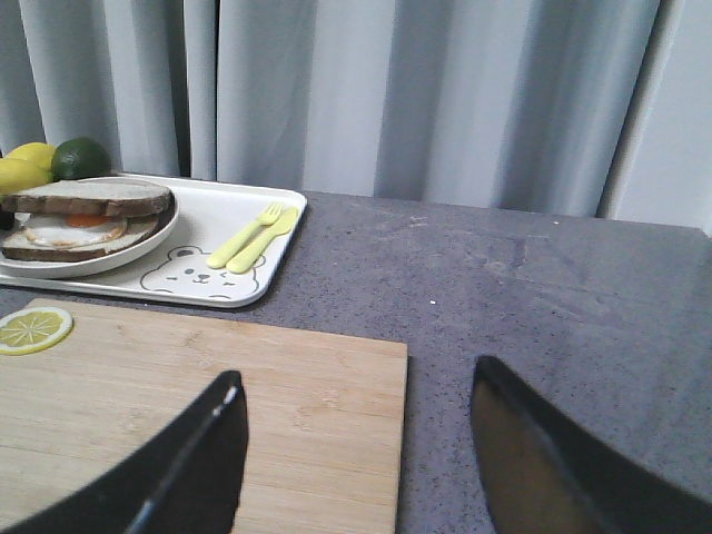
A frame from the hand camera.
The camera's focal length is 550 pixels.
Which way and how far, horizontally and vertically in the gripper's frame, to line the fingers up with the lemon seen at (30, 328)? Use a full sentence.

The in-plane displacement from the gripper axis to the lemon seen at (30, 328) amounts to 261 millimetres to the left and 138 millimetres down.

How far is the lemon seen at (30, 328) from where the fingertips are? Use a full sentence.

The lemon seen at (30, 328) lies roughly 414 millimetres from the fingertips.

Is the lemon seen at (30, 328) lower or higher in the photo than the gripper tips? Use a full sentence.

In the photo, the lemon seen at (30, 328) appears higher than the gripper tips.

